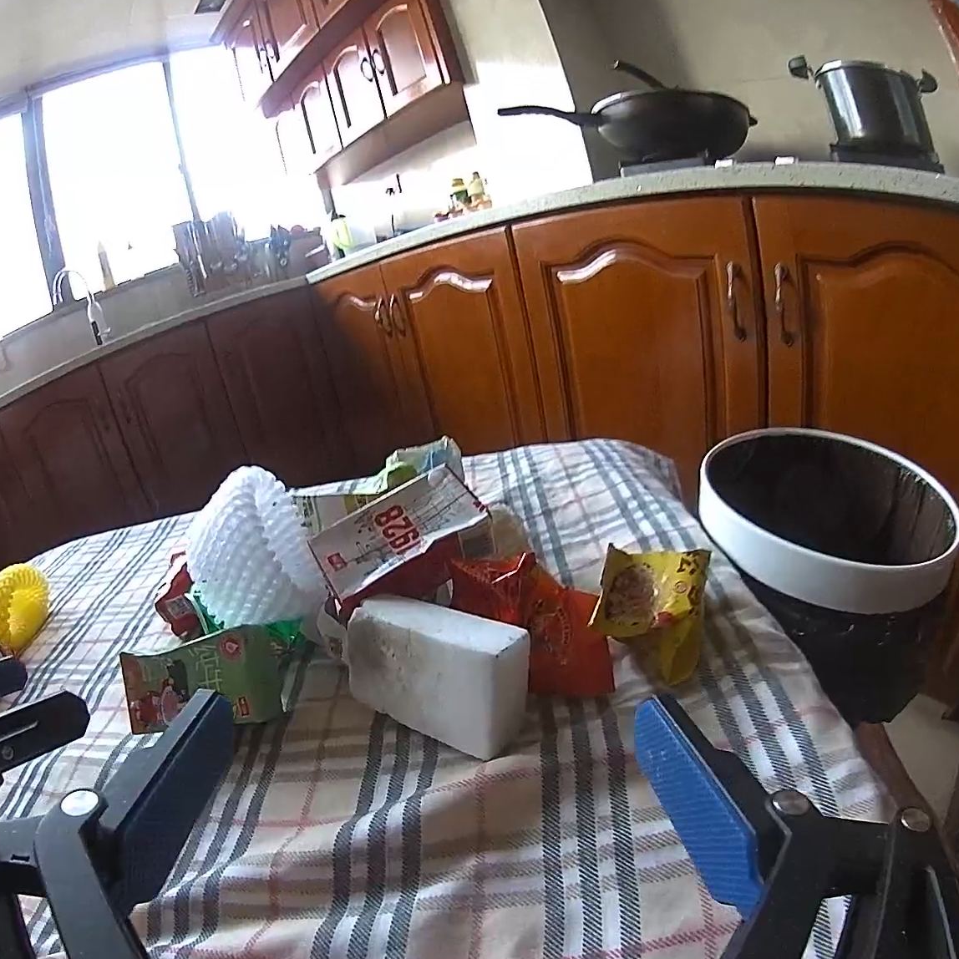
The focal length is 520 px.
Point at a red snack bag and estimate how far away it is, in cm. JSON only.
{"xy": [570, 657], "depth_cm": 22.0}
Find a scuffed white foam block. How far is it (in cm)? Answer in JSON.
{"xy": [445, 672], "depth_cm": 19.7}
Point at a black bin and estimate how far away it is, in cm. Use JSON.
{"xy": [835, 529], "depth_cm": 33.6}
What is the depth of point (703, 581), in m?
0.21
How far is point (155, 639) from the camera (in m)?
0.34
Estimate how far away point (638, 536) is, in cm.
30.0
